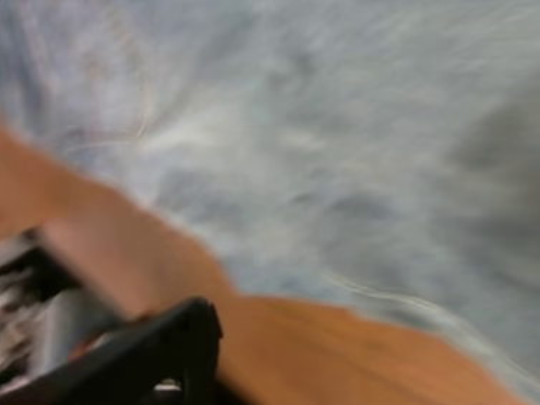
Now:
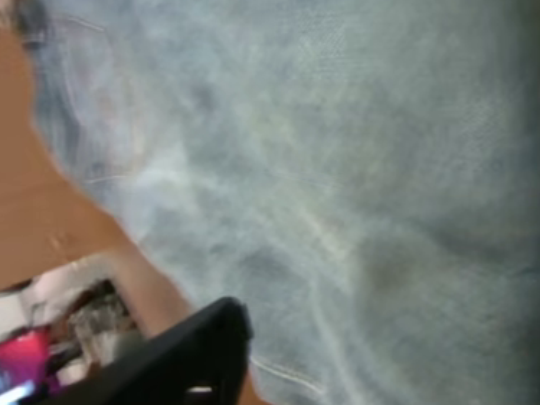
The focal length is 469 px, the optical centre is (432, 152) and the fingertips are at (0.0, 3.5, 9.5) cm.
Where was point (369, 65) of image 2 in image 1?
[538, 47]
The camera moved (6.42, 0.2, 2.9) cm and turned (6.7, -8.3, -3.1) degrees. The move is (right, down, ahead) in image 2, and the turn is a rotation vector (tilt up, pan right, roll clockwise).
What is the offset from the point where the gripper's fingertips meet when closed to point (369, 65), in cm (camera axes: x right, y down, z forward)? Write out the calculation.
In image 1: (538, 47)
Lens distortion: small
Corrected for the turn = (538, 47) rotated by (-6.7, 8.3, 3.1) degrees = (614, 108)
Parallax in x = 614 − 369 = 245 px
Pixels from centre = 614 − 432 = 182 px
Depth = (focal length × move right − pixels from centre × move ahead) ÷ parallax = (469 × 6.42 − 182 × 2.9) ÷ 245 = (3010.98 − 527.8) ÷ 245 = 2483.18 ÷ 245 = 10.1 cm
Right of the camera = (x − centre x) × depth ÷ focal length = (369 − 432) × 10.1 ÷ 469 = -1.4 cm
Down from the camera = (y − centre y) × depth ÷ focal length = (65 − 152) × 10.1 ÷ 469 = -1.9 cm
From the fingertips = (right, down, depth) − fingertips = (-1.4, -1.9, 10.1) − (0.0, 3.5, 9.5) = (-1.4, -5.4, 0.6) cm
Between the fingers? no
